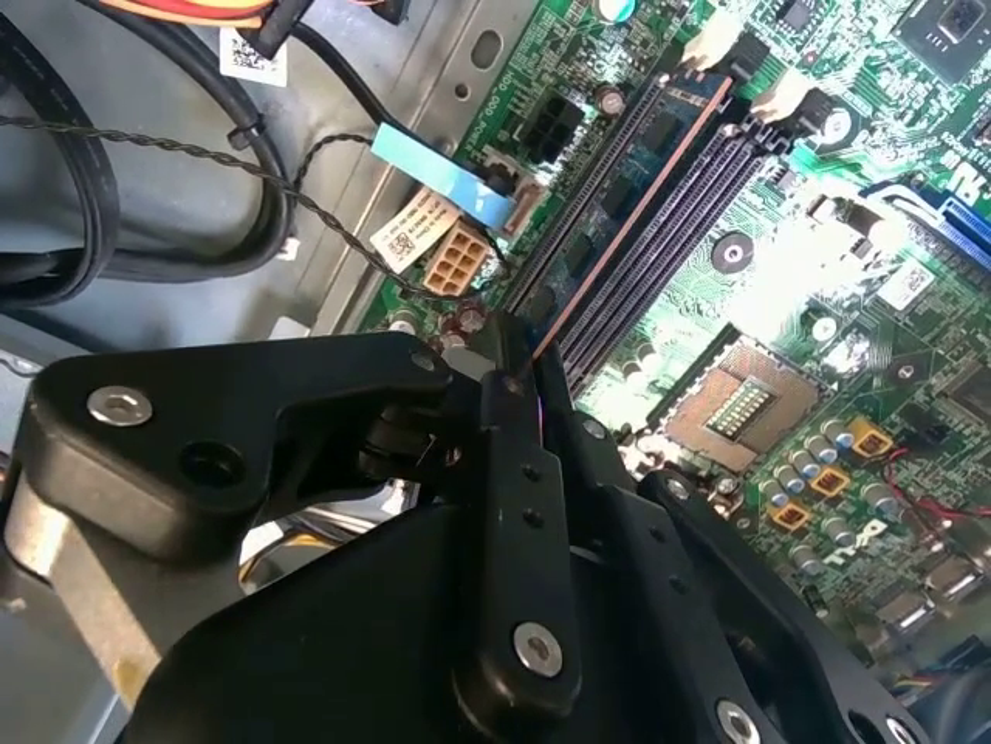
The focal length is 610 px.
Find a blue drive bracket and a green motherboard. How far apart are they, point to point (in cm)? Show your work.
Blue drive bracket: at (397, 148), depth ≈ 14.1 cm
Green motherboard: at (824, 318), depth ≈ 18.2 cm
Difference across the image ≈ 12.6 cm
Depth difference = 18.2 - 14.1 = 4.1 cm
Straight-line distance = √(difference across the image² + depth difference²) = √(12.6² + 4.1²) = 13.3 cm
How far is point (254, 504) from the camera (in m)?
0.067
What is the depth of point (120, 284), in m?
0.185
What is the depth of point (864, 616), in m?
0.249
